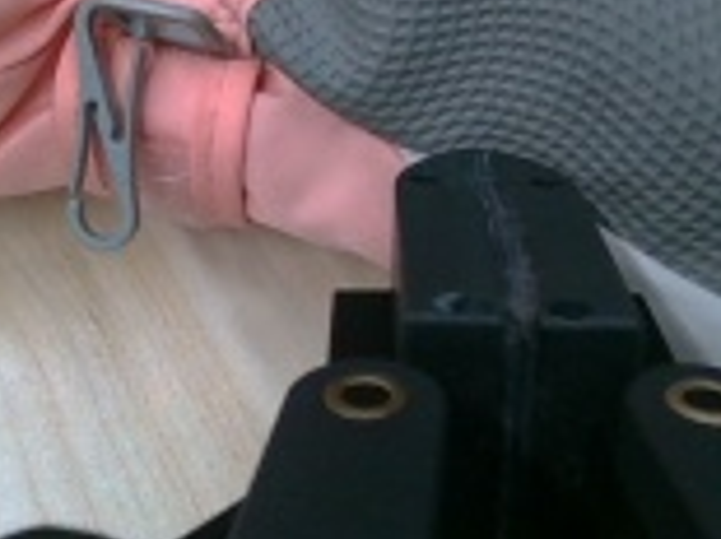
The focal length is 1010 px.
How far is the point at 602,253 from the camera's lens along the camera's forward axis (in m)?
0.08

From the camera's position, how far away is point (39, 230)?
0.452 ft

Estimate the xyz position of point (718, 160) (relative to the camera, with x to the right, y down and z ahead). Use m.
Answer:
(0.029, -0.009, 0.082)

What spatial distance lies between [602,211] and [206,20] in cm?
3.9

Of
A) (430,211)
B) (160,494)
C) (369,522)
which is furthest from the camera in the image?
(160,494)

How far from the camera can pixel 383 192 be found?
0.326 feet

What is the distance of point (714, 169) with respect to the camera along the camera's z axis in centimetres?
8.2

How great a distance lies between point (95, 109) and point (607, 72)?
48mm

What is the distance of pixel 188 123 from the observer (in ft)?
0.32

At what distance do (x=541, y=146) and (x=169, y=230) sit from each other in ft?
0.21

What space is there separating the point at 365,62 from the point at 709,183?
3.1 centimetres

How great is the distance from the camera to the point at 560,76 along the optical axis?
84 millimetres

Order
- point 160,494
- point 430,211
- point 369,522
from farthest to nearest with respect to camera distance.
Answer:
point 160,494 → point 430,211 → point 369,522

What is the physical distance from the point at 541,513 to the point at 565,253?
0.02 m

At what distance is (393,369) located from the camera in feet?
0.23

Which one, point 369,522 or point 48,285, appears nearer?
point 369,522

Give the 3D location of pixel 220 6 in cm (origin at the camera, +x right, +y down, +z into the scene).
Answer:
(-1.3, -2.5, 9.2)

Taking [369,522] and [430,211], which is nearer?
[369,522]

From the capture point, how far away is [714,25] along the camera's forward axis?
0.08 metres

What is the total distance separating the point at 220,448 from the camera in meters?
0.12

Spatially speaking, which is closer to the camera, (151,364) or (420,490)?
(420,490)

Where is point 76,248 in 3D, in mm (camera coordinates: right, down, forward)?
(-38, -3, 136)
